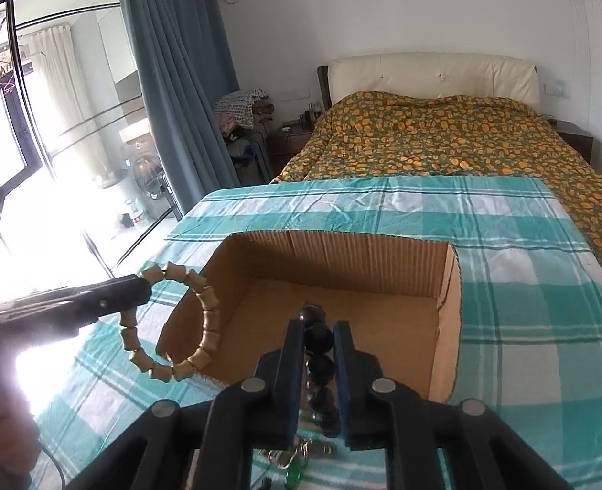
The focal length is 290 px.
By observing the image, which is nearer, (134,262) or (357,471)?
(357,471)

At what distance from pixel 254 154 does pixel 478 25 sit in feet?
6.949

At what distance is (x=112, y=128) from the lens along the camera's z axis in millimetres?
2381

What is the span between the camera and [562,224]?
37.1cm

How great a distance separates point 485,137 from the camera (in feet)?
4.781

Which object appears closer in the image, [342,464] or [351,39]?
[342,464]

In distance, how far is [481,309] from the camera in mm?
310

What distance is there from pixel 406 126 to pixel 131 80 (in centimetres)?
244.6

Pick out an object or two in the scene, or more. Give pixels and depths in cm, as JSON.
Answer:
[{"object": "bed", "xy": [466, 139], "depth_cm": 144.6}, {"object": "blue curtain", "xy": [170, 61], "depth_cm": 144.6}]

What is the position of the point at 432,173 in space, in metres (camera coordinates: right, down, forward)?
(0.605, -0.334, 1.234)

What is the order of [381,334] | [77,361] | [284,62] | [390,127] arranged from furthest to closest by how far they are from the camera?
[284,62] → [390,127] → [77,361] → [381,334]

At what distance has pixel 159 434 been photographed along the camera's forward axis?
0.053m

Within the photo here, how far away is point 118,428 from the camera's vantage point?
278mm

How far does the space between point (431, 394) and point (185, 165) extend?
1.844m

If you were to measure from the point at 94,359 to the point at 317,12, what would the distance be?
2.538m

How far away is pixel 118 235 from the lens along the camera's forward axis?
271.9 cm

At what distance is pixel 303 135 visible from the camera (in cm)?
230.9

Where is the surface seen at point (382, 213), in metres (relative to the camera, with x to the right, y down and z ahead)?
(0.150, -0.059, 0.525)
